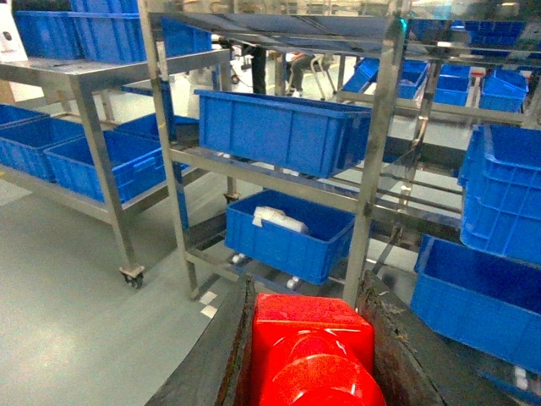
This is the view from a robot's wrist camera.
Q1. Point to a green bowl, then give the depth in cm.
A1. No green bowl in view.

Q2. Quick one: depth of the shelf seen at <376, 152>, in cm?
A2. 74.2

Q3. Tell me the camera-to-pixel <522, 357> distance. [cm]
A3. 90.4

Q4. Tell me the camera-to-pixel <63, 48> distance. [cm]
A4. 141.1

